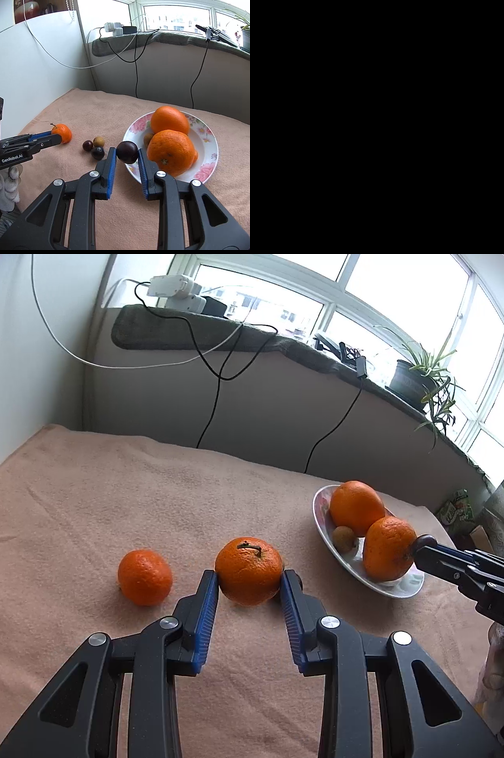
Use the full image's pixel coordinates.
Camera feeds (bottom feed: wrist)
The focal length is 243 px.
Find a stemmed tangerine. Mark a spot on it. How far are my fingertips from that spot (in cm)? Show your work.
Where the fingertips would meet: at (249, 578), depth ≈ 13.1 cm
Stemmed tangerine: at (249, 571), depth ≈ 11.4 cm
Ahead = object depth - fingertip depth = 11.4 - 13.1 = -1.7 cm
Right of the fingertips ≈ 0.0 cm
Down from the fingertips ≈ -0.8 cm
Straight-line distance = √(ahead² + right² + down²) = √((-1.7)² + 0.0² + (-0.8)²) = 1.9 cm
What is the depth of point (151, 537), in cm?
20.5
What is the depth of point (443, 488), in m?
0.68
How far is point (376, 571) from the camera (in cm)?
22.6
